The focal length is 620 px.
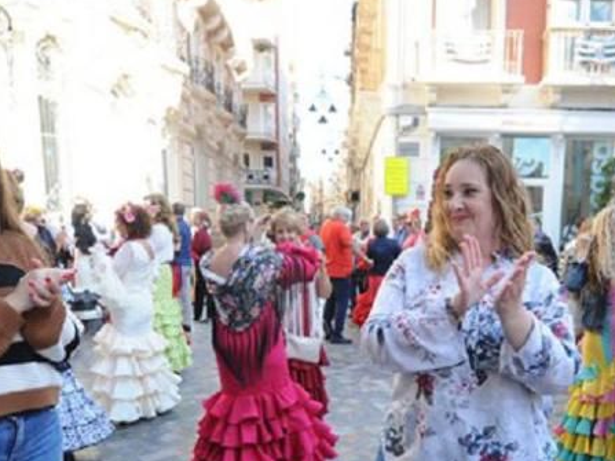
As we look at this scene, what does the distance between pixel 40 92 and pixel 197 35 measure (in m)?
12.0

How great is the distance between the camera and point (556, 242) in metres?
15.7

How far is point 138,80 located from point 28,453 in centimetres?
1577

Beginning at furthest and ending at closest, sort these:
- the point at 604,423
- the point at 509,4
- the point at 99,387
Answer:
the point at 509,4
the point at 99,387
the point at 604,423

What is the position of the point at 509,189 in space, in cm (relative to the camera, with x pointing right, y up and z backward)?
(66, 13, -196)

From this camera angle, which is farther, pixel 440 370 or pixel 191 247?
pixel 191 247

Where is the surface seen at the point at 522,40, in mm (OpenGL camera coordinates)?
(5435, 4696, -15686)

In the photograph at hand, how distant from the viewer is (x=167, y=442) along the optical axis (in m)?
5.33

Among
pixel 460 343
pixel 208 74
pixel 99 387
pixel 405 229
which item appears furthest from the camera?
pixel 208 74

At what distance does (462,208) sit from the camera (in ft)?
6.25

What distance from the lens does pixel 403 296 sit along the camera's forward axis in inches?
78.4

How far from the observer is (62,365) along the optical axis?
2.28 metres

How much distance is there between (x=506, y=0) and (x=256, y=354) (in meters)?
14.3

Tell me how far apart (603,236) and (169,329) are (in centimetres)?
507

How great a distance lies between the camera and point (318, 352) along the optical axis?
5109mm

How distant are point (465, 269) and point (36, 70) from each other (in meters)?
12.8

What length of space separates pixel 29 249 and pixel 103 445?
3.59 metres

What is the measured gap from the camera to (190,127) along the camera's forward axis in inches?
872

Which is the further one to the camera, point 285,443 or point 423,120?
point 423,120

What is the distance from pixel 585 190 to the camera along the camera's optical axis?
1543cm

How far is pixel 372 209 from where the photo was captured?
25.3 m

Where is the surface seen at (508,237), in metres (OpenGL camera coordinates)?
(0.65, -0.02, -1.94)
